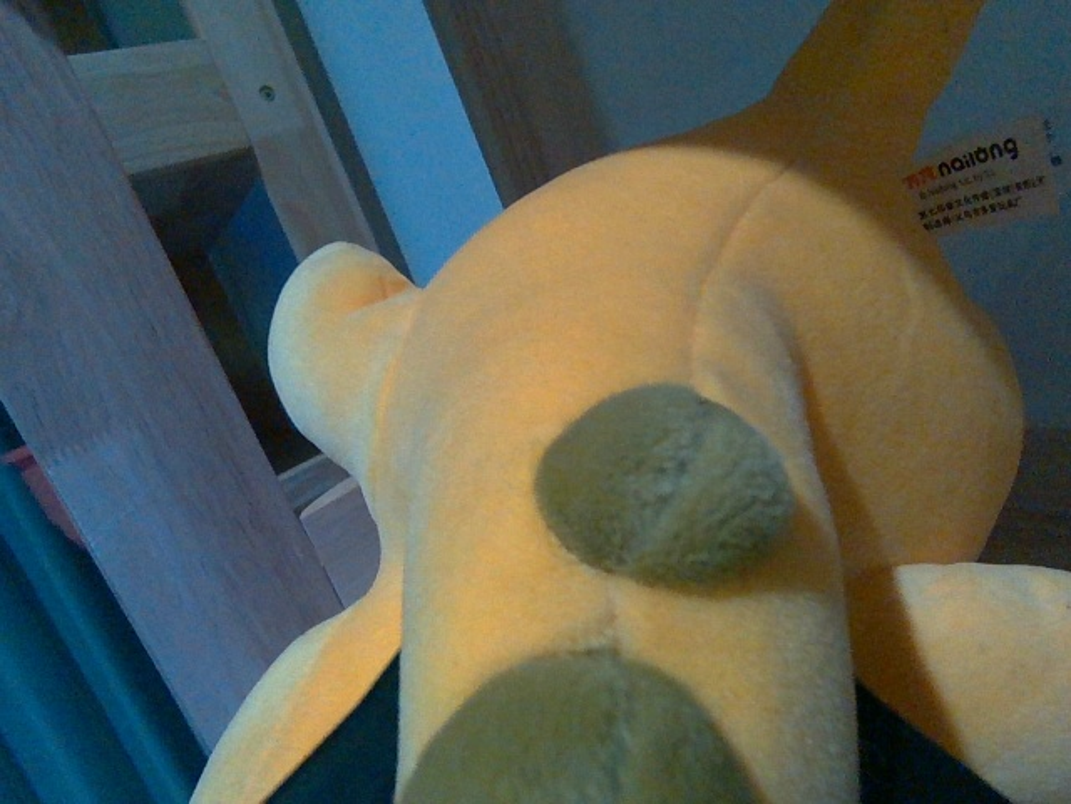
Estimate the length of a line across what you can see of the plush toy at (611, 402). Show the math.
Actual span ≈ 14.5 cm
Endpoints: (285, 402), (1021, 402)
Span in pixels = 1021 - 285 = 736 px
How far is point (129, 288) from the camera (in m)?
0.24
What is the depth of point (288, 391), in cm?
14.2
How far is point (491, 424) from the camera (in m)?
0.07
